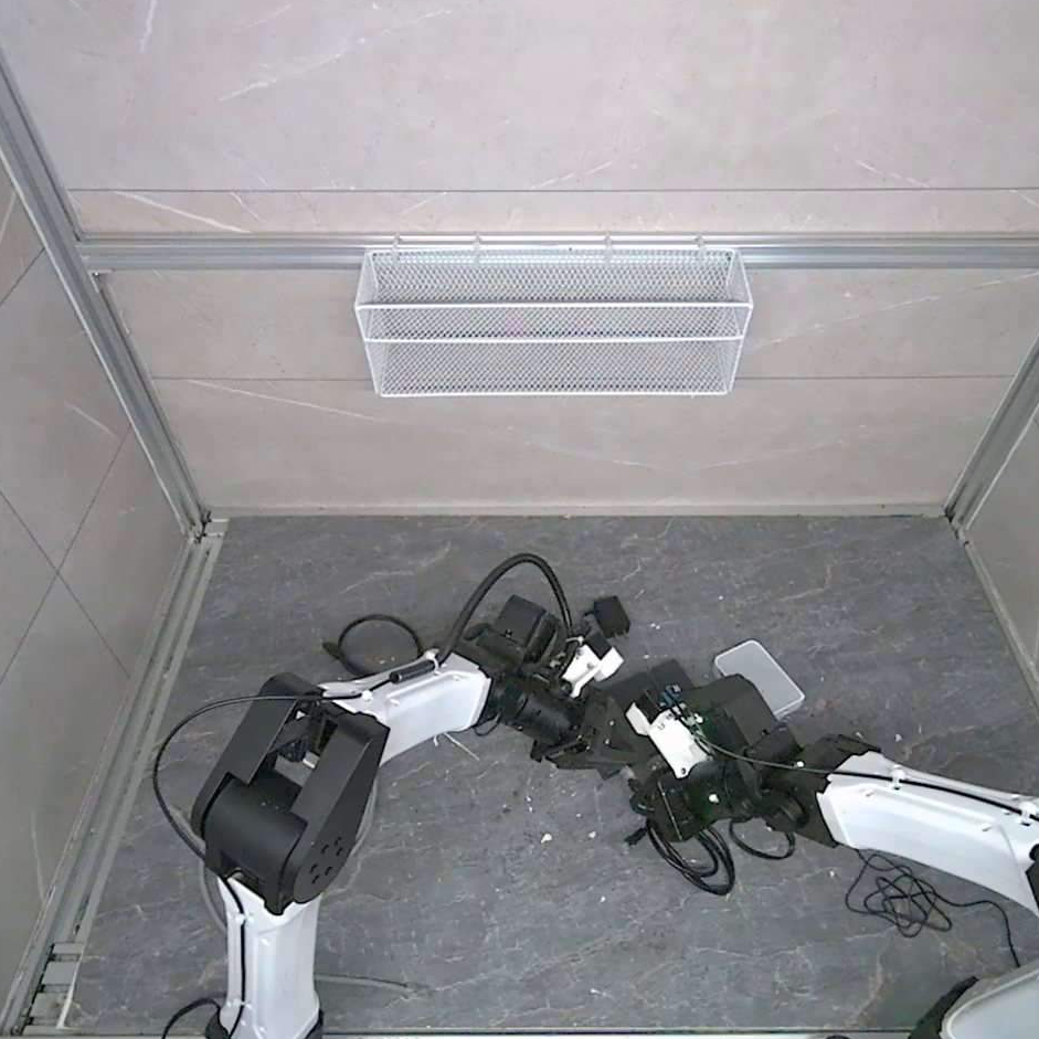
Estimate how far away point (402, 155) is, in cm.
86.7
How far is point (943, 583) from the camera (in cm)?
115.5
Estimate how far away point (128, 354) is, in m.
1.037
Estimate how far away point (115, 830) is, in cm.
93.3
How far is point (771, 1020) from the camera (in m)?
0.793
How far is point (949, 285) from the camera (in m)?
0.994
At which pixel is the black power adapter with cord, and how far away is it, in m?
(612, 616), 1.098 m
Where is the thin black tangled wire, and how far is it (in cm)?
(886, 886), 86.9 cm
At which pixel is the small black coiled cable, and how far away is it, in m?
(336, 648), 1.062 m
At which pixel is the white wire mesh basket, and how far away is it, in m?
(674, 329), 0.909 m
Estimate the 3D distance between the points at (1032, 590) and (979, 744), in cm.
27.2
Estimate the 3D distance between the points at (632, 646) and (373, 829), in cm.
40.5
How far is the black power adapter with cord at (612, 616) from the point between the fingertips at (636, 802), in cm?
29.0
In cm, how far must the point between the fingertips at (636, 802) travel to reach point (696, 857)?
9.3
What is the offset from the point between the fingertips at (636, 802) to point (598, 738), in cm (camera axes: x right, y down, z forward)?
-4.6, -8.3, -6.4
